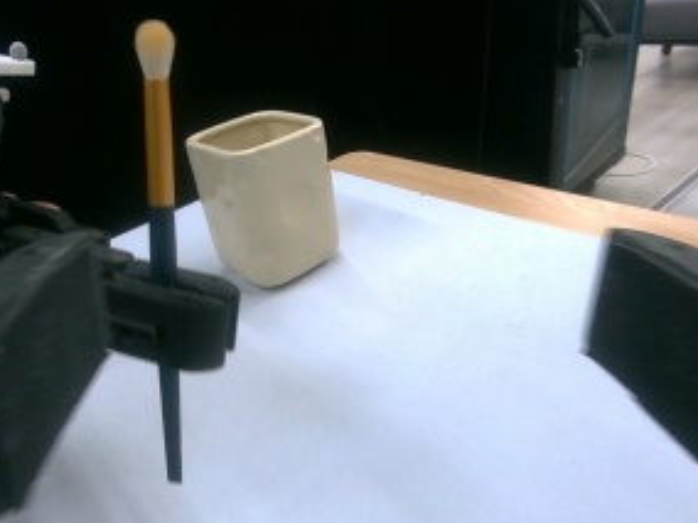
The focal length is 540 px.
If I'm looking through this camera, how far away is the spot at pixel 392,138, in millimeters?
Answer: 1506 millimeters.
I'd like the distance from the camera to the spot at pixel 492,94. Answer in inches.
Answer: 57.8 inches.
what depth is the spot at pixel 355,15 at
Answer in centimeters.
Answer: 128.3 centimeters.
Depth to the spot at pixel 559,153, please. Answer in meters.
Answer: 1.629 meters.
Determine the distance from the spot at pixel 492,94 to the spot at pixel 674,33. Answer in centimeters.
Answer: 215.6 centimeters.
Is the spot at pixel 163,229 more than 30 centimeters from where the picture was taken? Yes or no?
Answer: No.
